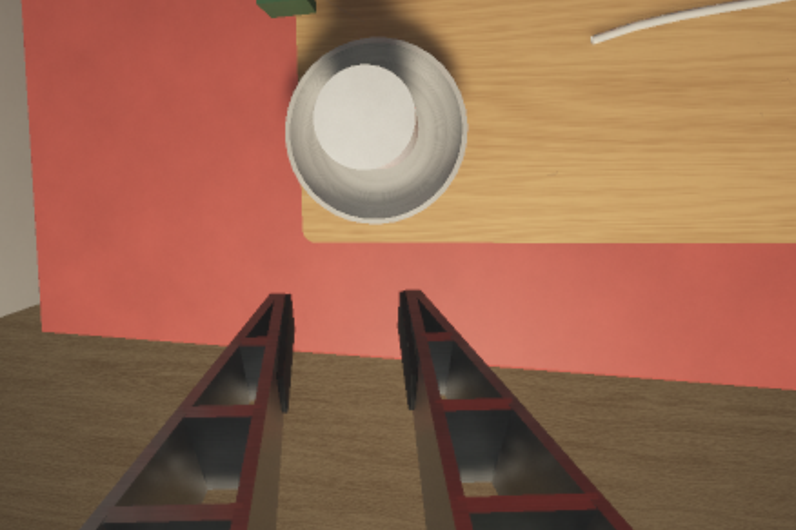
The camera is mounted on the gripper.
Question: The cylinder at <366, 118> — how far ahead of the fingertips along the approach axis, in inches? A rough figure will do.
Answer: 6

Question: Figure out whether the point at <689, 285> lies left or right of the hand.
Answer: right

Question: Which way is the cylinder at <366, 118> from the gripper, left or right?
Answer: right

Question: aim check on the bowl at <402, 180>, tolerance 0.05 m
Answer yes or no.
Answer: no

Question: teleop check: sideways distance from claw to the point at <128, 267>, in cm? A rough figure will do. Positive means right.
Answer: -15

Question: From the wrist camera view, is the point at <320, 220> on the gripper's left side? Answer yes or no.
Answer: yes

